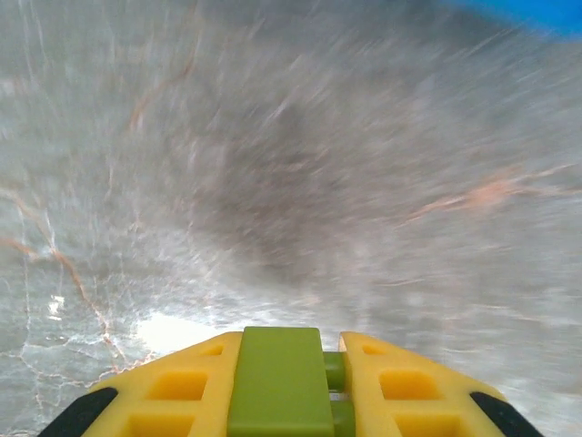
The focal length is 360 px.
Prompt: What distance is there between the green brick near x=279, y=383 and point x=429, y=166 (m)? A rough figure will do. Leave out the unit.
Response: 0.09

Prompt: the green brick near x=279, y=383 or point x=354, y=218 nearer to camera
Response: green brick near x=279, y=383

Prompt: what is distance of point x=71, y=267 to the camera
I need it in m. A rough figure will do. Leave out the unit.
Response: 0.12

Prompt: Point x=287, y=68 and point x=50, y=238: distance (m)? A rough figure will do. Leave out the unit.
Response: 0.10

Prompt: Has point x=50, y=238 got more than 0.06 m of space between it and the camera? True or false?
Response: true

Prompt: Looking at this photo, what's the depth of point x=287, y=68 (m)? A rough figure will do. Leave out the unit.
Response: 0.11

